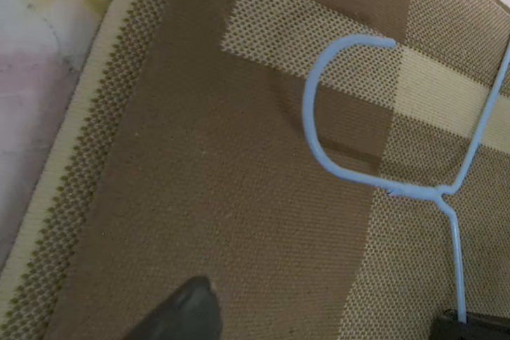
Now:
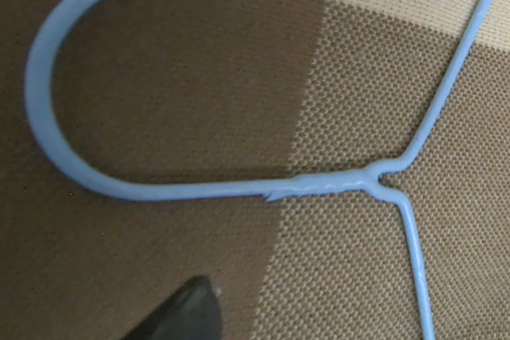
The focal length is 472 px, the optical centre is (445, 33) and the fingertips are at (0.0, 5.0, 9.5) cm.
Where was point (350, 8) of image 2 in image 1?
[406, 118]
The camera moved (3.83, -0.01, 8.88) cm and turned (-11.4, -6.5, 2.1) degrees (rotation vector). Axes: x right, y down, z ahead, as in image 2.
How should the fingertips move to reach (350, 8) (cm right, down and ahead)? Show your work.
In image 1: (406, 118)
Lens distortion: small
With the camera's turn undone = (406, 118) rotated by (11.4, 6.5, -2.1) degrees = (461, 23)
Parallax in x = 461 - 350 = 111 px
Pixels from centre = 461 - 445 = 16 px
Depth = (focal length * move right - pixels from centre * move ahead) / parallax = (472 * 3.83 - 16 * 8.88) / 111 = (1807.76 - 142.08) / 111 = 1665.68 / 111 = 15.0 cm
Right of the camera = (x - centre x) * depth / focal length = (350 - 445) * 15.0 / 472 = -3.0 cm
Down from the camera = (y - centre y) * depth / focal length = (8 - 33) * 15.0 / 472 = -0.8 cm
Offset = (right, down, depth) - fingertips = (-3.0, -0.8, 15.0) - (0.0, 5.0, 9.5) = (-3.0, -5.8, 5.5) cm
Between the fingers? no
